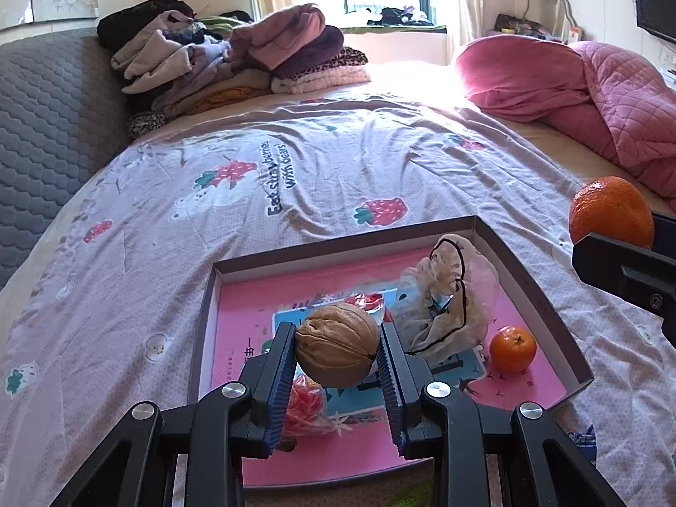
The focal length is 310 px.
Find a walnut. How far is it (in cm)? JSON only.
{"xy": [337, 345], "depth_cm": 9.9}
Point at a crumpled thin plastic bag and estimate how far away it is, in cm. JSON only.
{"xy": [450, 298], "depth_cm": 23.5}
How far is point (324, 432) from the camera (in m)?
0.188
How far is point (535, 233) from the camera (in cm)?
33.3
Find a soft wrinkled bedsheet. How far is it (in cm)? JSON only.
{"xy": [170, 209], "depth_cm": 44.4}
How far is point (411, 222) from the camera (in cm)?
37.8
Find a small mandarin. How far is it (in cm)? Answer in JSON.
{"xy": [513, 348], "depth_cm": 19.7}
